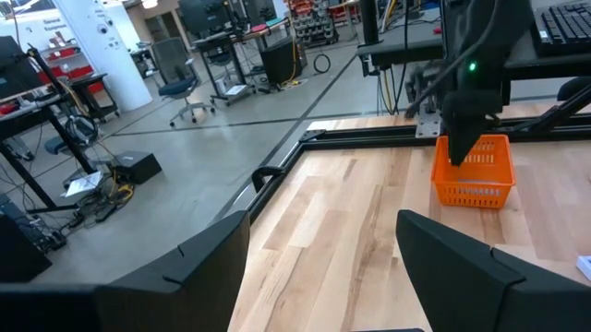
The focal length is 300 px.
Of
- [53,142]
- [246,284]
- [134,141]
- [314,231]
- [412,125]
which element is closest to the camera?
[246,284]

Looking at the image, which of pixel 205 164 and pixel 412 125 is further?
pixel 205 164

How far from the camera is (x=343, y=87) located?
13.649ft

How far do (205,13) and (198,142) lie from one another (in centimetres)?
184.4

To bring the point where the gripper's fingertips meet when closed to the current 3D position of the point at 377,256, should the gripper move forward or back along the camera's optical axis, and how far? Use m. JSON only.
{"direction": "forward", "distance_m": 0.334}

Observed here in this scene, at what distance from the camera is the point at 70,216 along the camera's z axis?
290.5cm

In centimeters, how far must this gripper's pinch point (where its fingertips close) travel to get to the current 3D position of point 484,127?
37.0

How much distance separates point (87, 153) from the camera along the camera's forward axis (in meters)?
3.60

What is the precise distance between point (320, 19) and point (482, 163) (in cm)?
611.2

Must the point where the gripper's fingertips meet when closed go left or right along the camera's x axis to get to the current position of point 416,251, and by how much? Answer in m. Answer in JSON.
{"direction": "right", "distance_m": 0.026}

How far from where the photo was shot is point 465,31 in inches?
14.04

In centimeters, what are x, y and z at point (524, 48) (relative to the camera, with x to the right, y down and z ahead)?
(62.5, -33.3, 81.4)

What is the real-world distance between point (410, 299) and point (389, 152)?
37.8 centimetres

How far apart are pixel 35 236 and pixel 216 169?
1522 millimetres

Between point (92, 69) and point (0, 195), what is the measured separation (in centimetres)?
378.3

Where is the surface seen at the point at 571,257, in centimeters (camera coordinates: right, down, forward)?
(33.5, 10.9, 36.3)

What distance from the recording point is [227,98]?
4.81m

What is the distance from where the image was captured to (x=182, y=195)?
272.9 cm

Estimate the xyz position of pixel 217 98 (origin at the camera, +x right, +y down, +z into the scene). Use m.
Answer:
(-1.313, -1.156, 4.860)

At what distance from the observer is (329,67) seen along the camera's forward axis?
5.17 metres

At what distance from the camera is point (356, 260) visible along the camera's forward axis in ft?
1.47

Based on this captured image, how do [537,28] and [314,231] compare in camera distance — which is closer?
[314,231]

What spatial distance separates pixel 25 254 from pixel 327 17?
5.84 m

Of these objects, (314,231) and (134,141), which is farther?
(134,141)

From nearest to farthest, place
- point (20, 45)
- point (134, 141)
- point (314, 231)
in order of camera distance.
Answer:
point (314, 231), point (20, 45), point (134, 141)

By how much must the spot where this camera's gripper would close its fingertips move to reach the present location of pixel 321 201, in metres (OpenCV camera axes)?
(0.037, 0.045, 0.484)

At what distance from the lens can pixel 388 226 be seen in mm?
489
